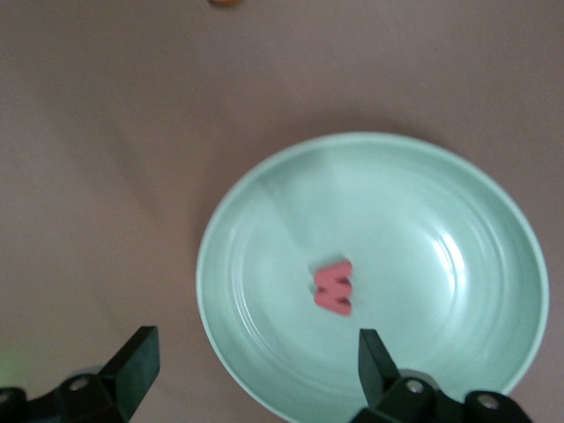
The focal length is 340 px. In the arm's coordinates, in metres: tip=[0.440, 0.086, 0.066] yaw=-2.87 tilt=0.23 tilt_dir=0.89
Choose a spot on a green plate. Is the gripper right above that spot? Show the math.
Green plate: pixel (449, 279)
Going straight down, the gripper lands at: (284, 280)
Offset right in the image ≈ 0.101 m
Offset up in the image ≈ 0.007 m
Image right, in the arm's axes = (cos(yaw), sin(yaw)) = (cos(-2.87), sin(-2.87)) = (-0.963, -0.268)
Image up, in the arm's axes = (-sin(yaw), cos(yaw)) = (0.268, -0.963)
Move = offset right · image right + offset up · image up = 0.101 · (-0.963, -0.268) + 0.007 · (0.268, -0.963) = (-0.095, -0.034) m
Target = tip + move = (0.440, 0.086) + (-0.095, -0.034) = (0.345, 0.052) m
Distance to move = √((-0.095)² + (-0.034)²) = 0.101 m
Lined up (within 0.02 m)? 0.101 ≥ 0.02, so no
